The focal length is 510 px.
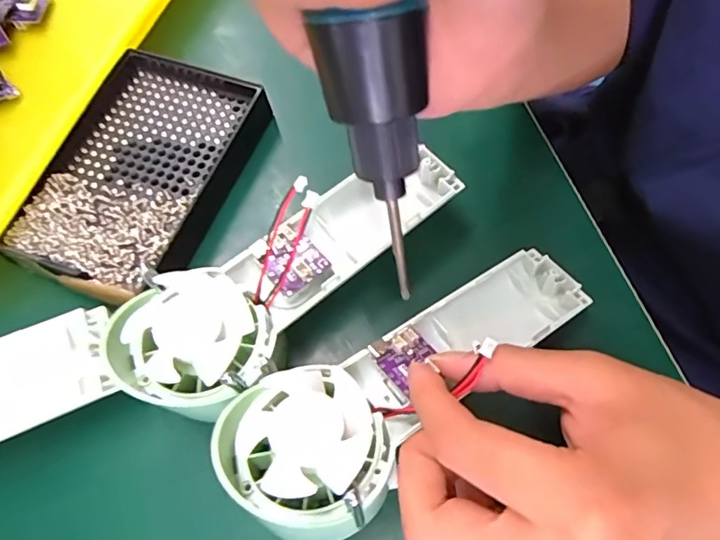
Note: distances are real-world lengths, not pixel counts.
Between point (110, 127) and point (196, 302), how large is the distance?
0.14 m

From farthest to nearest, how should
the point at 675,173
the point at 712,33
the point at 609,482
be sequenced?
the point at 675,173 > the point at 712,33 > the point at 609,482

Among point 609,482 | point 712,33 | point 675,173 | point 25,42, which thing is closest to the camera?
point 609,482

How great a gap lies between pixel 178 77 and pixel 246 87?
48 mm

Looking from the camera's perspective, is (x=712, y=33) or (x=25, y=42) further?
(x=25, y=42)

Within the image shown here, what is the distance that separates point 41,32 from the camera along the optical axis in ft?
1.15

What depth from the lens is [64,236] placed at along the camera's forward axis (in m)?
0.27

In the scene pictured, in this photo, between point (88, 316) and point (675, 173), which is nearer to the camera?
point (88, 316)

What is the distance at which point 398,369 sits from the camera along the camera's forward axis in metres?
0.22

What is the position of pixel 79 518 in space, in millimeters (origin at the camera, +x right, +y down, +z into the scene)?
(-130, 116, 248)

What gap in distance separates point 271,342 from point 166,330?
44mm

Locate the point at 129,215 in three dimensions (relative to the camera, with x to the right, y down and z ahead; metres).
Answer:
(-0.118, -0.028, 0.272)

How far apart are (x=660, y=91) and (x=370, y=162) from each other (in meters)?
0.20

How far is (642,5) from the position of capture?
26.1 cm

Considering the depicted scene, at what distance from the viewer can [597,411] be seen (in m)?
0.17

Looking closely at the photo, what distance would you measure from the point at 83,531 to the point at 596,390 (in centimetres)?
23.6

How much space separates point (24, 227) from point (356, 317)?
0.569 feet

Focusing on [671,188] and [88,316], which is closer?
[88,316]

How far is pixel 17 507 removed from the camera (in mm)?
248

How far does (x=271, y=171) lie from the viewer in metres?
0.30

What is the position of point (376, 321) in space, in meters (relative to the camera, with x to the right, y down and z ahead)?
(0.009, 0.026, 0.258)

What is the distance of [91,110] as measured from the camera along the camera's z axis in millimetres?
298

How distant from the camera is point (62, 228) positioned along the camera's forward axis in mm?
270
